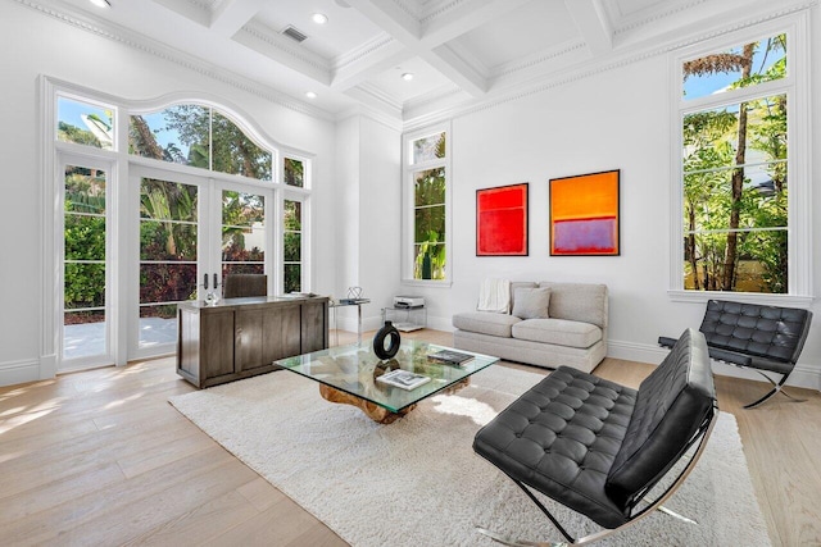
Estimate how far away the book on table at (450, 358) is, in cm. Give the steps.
Edge pixels: (427, 354), (470, 361)
True size ≈ 31.4 cm
Size in pixels = √((470 − 427)² + (361 − 354)²) = 44 px
Focal length ≈ 370 px
Distance from the camera = focal length × true size / size in pixels = 370 × 31.4 / 44 = 264.0 cm
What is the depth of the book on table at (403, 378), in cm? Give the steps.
Edge pixels: (376, 378), (430, 379)
True size ≈ 33.1 cm
Size in pixels = √((430 − 376)² + (379 − 378)²) = 54 px
Distance from the camera = focal length × true size / size in pixels = 370 × 33.1 / 54 = 226.8 cm
